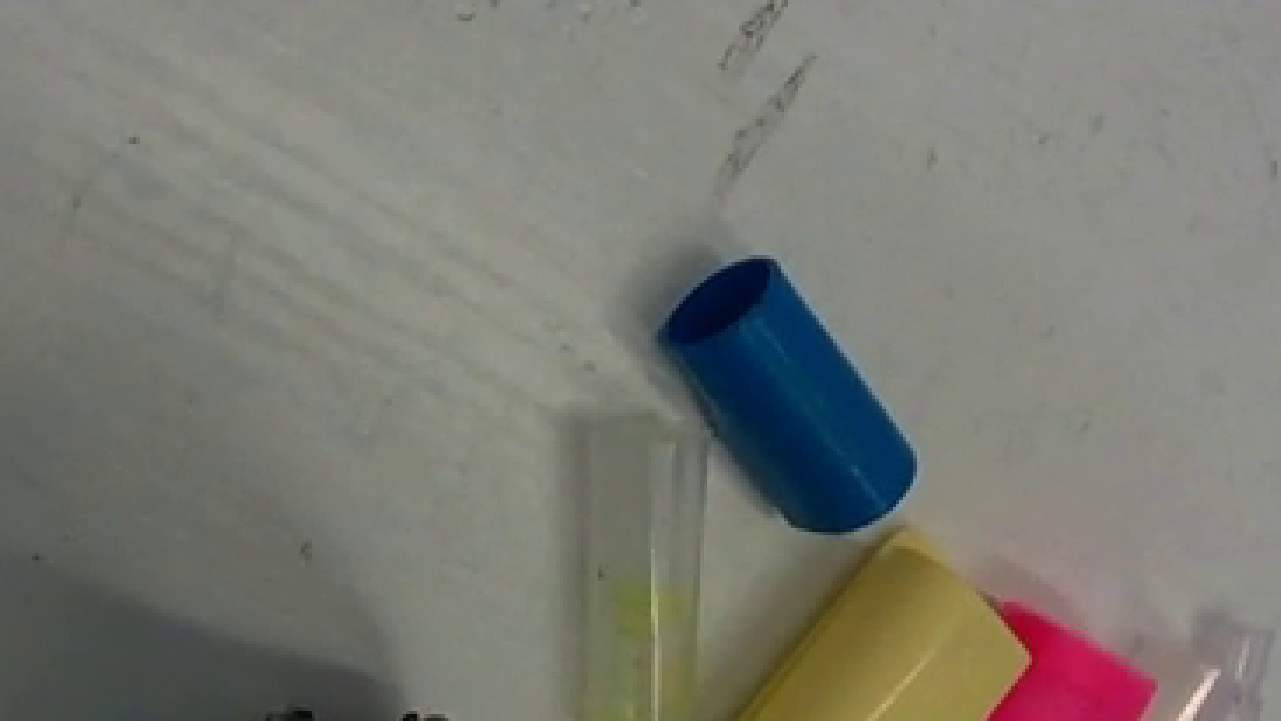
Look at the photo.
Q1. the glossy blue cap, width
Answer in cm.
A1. 1.6 centimeters

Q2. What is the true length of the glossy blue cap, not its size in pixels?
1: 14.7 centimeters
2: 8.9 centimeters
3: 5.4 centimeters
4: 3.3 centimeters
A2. 4

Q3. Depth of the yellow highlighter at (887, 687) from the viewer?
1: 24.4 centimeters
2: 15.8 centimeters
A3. 2

